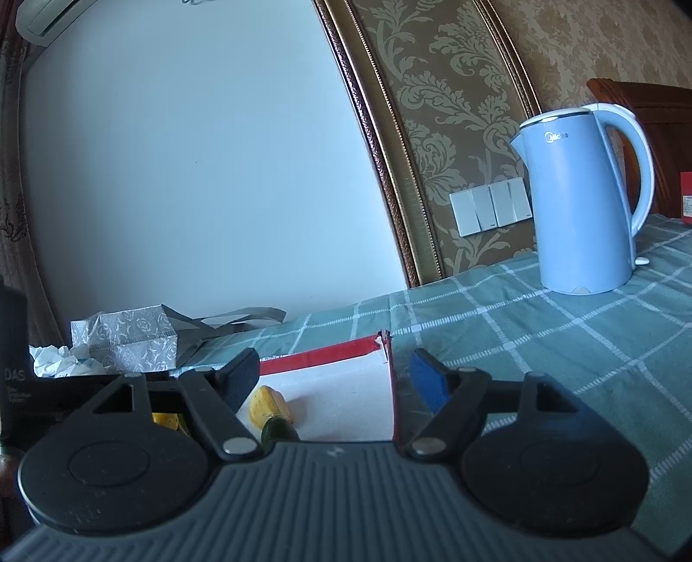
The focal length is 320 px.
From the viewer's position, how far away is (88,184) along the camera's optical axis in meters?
0.781

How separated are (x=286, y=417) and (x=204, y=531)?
0.258 meters

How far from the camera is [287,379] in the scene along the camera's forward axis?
1.159 ft

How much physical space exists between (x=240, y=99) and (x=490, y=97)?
580 mm

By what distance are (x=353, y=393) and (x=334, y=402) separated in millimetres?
21

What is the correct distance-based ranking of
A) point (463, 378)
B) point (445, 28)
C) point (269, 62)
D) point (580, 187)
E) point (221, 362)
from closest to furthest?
1. point (463, 378)
2. point (580, 187)
3. point (221, 362)
4. point (445, 28)
5. point (269, 62)

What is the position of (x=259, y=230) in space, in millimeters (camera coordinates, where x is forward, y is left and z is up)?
(748, 177, 106)

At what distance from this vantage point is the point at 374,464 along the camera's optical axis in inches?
2.03

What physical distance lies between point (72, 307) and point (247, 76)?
3.217 feet

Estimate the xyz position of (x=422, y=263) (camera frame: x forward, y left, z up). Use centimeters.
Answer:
(62.7, -17.7, 2.4)

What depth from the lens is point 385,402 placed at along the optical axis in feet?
0.891

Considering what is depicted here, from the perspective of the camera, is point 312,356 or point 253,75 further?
point 253,75

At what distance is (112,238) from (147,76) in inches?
19.71

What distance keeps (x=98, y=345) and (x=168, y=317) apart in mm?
190

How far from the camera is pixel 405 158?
591 millimetres

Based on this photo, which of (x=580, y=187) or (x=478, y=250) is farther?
(x=478, y=250)

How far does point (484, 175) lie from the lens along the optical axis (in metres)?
0.586

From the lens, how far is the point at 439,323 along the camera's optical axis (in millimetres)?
398

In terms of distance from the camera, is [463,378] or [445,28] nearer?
[463,378]

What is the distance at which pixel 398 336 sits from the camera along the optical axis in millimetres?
397

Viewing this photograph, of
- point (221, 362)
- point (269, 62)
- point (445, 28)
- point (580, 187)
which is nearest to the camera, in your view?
point (580, 187)

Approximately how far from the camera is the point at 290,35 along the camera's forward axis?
626mm

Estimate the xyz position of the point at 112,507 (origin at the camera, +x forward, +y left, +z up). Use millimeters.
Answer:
(33, 36, -38)
